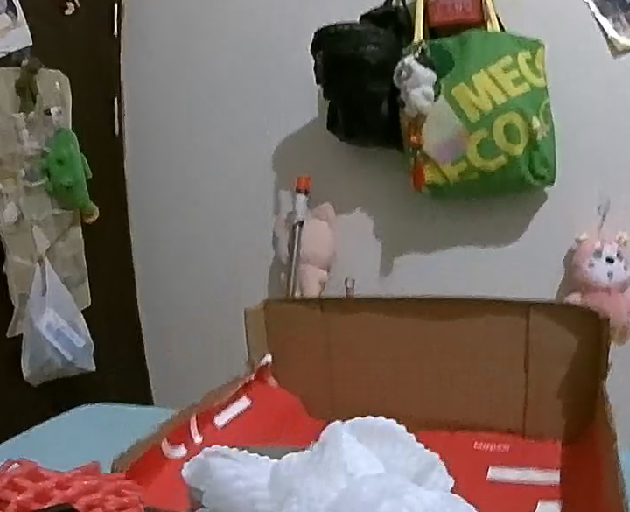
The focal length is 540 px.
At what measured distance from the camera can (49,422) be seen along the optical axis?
2.132 feet

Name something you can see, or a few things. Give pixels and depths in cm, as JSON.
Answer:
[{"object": "white plaster wall", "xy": [198, 90], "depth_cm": 159.3}, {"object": "green tote bag", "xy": [491, 129], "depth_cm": 109.3}, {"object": "dark brown door", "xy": [5, 169], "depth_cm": 127.1}]

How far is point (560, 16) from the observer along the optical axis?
3.754ft

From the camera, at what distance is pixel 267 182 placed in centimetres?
151.8

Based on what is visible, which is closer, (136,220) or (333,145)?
(333,145)

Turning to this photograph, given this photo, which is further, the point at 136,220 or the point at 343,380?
the point at 136,220

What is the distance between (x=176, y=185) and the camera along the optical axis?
5.441 ft

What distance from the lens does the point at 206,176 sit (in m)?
1.605

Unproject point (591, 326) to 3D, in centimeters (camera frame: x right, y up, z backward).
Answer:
(25.1, -5.3, -44.3)

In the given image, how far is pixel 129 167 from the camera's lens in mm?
1737

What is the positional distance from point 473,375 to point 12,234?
48.98 inches

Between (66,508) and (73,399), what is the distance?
57.87 inches

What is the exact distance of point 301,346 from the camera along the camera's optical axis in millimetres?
573

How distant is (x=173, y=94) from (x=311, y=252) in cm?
73.3

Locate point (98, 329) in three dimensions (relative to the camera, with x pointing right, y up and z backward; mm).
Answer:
(-682, -199, -1587)

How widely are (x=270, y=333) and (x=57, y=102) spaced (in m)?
1.245

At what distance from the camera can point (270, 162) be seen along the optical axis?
4.946 feet

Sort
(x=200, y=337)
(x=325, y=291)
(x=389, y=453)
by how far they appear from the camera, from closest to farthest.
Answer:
(x=389, y=453)
(x=325, y=291)
(x=200, y=337)
